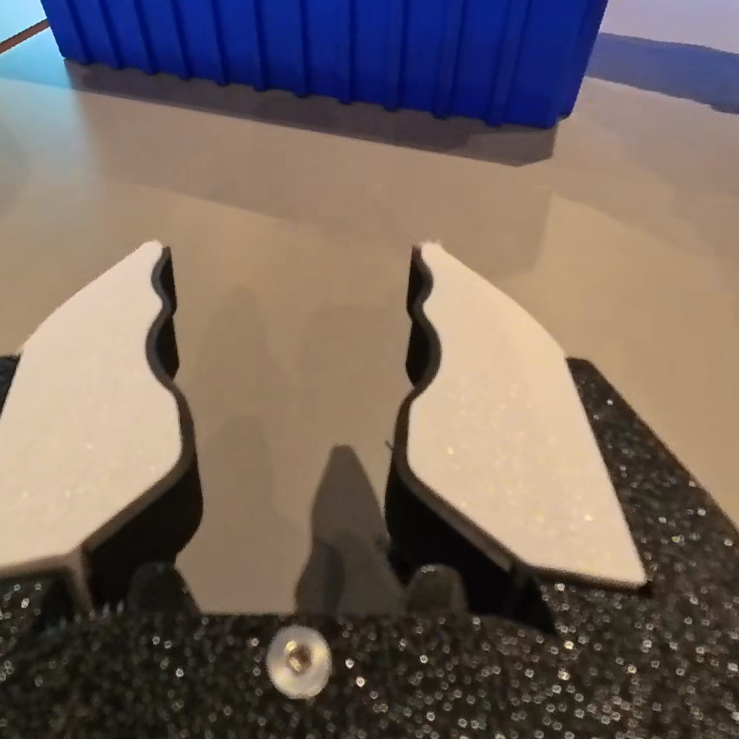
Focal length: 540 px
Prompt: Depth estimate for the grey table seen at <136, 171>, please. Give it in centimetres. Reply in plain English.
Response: Along the camera's viewing axis, the grey table seen at <136, 171> is 28.5 cm out.

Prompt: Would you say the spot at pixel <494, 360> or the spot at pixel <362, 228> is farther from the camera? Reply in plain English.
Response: Of the pair the spot at pixel <494, 360> and the spot at pixel <362, 228>, the one farther out is the spot at pixel <362, 228>.

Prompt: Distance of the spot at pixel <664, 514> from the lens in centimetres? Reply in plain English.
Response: The picture puts the spot at pixel <664, 514> at a depth of 7.7 cm.

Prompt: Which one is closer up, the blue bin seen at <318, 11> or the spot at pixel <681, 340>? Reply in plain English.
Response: Measured from the camera, the closer of the blue bin seen at <318, 11> and the spot at pixel <681, 340> is the spot at pixel <681, 340>.

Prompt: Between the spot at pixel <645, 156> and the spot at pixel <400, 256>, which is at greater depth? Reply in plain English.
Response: Between the spot at pixel <645, 156> and the spot at pixel <400, 256>, the greater distance from the camera belongs to the spot at pixel <645, 156>.

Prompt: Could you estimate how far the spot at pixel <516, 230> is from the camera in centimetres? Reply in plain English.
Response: Judging by eye, the spot at pixel <516, 230> is 26.2 cm from the camera.

